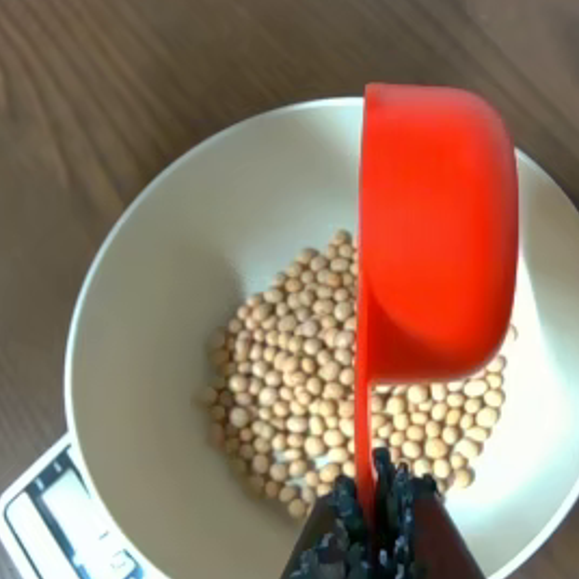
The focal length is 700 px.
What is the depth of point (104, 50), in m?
0.404
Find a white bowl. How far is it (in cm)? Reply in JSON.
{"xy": [256, 199], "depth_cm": 26.6}
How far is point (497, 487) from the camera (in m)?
0.234
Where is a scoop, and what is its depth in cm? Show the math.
Pixel: (437, 173)
Edges: (359, 293), (512, 297)
Apparent size = sqrt((512 - 359)^2 + (297 - 293)^2) = 153 px
Actual size ≈ 2.4 cm
Distance from the camera = focal length * actual size / apparent size = 700 * 2.4 / 153 = 11.0 cm
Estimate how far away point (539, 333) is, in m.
0.242
